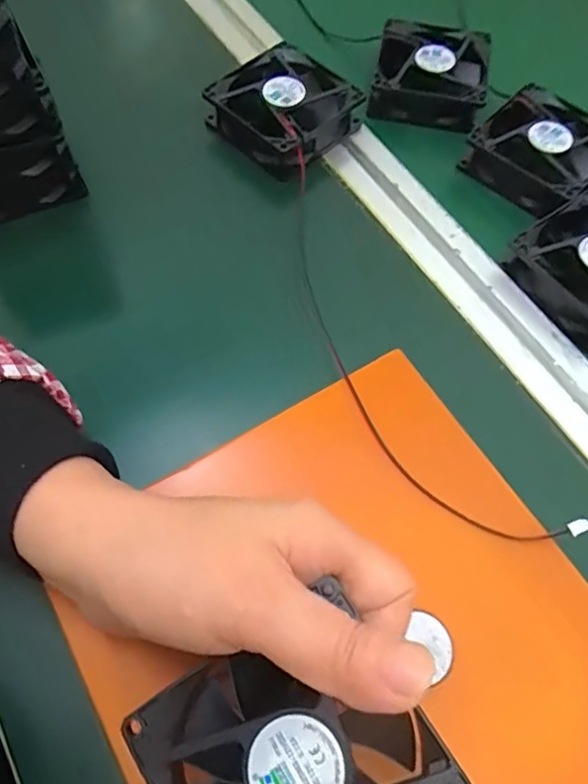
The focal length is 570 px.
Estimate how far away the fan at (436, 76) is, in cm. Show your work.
Opposite edges: (375, 68), (488, 86)
True size: about 8.3 cm
Apparent size = sqrt((488 - 375)^2 + (86 - 68)^2) = 114 px
Distance from the camera = focal length * true size / apparent size = 570 * 8.3 / 114 = 41.5 cm
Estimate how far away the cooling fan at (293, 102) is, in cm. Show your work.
Opposite edges: (230, 72), (333, 147)
True size: about 8.7 cm
Apparent size = sqrt((333 - 230)^2 + (147 - 72)^2) = 127 px
Distance from the camera = focal length * true size / apparent size = 570 * 8.7 / 127 = 39.0 cm
